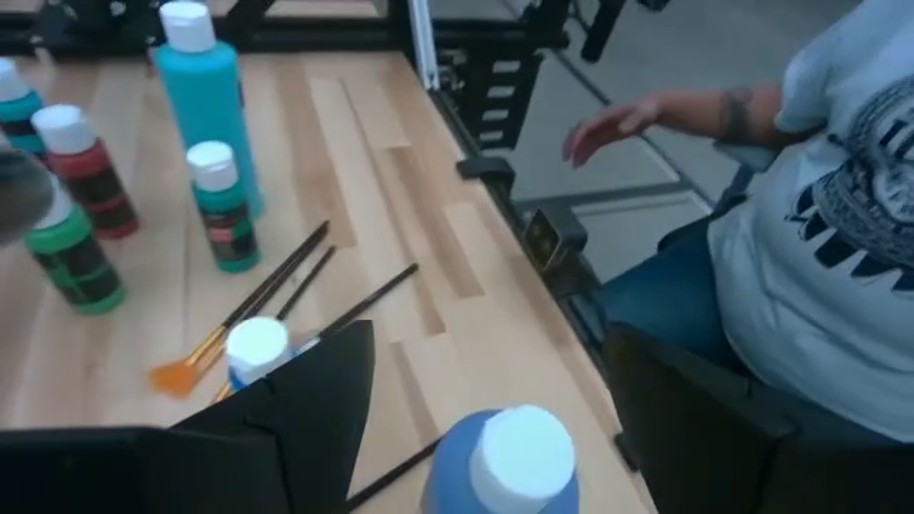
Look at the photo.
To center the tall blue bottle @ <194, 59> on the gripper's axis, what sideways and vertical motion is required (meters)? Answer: left by 0.184 m; up by 0.077 m
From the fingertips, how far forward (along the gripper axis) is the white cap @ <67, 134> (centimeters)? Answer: 21.4 cm
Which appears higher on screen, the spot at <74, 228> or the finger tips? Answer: the spot at <74, 228>
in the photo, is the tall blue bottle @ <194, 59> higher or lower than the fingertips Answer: higher
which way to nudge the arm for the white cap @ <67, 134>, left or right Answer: left
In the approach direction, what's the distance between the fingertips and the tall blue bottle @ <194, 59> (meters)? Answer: 0.230 m
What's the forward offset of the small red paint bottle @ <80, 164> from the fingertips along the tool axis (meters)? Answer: 0.221 m
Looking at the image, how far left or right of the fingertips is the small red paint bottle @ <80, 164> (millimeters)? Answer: left by 272 mm
